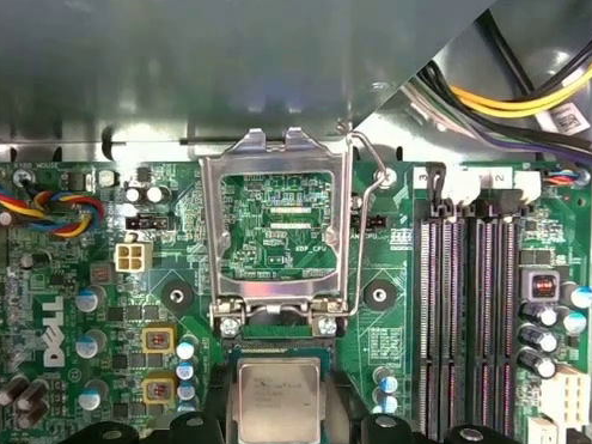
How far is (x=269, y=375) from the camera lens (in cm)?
16.8

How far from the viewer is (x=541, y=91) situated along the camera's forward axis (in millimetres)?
147

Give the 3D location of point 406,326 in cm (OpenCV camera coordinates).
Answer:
(4.1, 3.9, 18.1)

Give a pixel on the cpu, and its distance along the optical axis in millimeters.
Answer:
[278,403], 169 millimeters

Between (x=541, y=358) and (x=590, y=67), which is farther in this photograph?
(x=541, y=358)

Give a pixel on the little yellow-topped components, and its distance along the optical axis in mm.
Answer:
(159, 340), 167 mm

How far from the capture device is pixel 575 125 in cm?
19.3

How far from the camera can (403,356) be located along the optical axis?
0.181m

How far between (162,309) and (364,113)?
0.330 feet

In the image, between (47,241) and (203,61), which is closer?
(203,61)

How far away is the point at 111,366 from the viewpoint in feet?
0.565

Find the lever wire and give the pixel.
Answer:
(361, 229)

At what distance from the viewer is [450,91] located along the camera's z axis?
163 millimetres

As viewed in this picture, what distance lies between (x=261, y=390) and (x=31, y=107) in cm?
11.7

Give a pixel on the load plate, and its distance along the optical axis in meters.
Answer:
[212,229], 0.160 meters

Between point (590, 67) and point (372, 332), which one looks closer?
point (590, 67)

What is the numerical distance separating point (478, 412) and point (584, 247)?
2.91 inches

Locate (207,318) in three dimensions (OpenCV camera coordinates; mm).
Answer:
(-33, 36, 175)

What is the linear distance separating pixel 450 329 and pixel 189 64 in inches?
5.36

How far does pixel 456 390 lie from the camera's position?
0.587 feet

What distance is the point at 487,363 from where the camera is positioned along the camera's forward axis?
0.177 m

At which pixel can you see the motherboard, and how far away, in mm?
(120, 335), 172 mm
